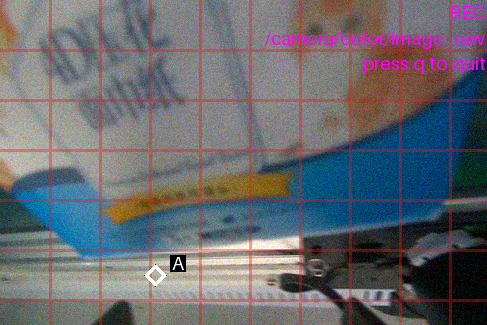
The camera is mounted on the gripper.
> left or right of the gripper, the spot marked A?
Left, that's it.
